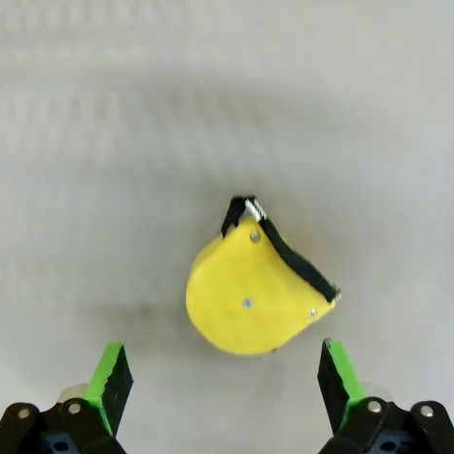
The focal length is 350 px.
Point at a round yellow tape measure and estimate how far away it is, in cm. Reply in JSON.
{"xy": [253, 293], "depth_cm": 15.1}
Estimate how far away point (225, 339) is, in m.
0.16
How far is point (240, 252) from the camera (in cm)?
14.7
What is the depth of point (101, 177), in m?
0.16
